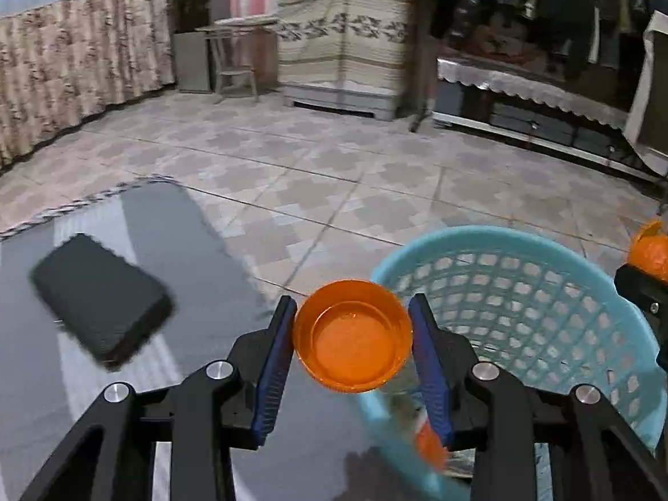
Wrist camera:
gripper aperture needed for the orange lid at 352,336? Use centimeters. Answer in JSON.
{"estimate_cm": 3.9}

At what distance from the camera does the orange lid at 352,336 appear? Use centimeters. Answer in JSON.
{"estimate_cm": 11.4}

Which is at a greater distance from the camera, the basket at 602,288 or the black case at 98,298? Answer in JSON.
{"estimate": "basket"}

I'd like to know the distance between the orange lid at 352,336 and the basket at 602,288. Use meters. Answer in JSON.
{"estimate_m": 0.261}

